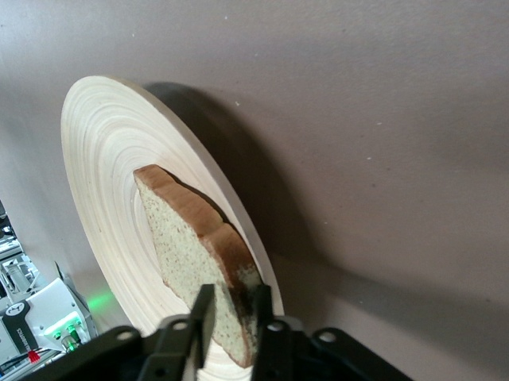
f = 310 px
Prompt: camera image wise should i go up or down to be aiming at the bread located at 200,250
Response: Up.

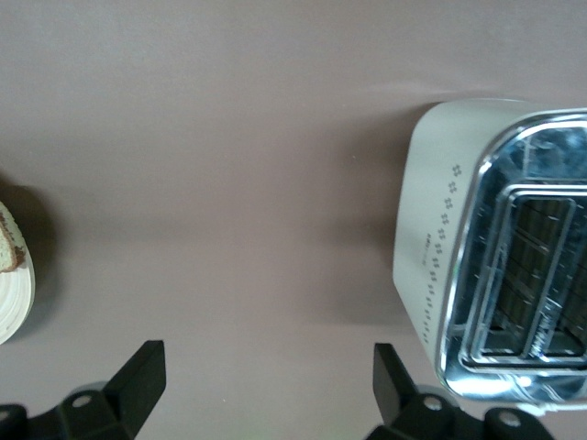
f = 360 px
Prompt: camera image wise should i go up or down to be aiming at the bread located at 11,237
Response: Up.

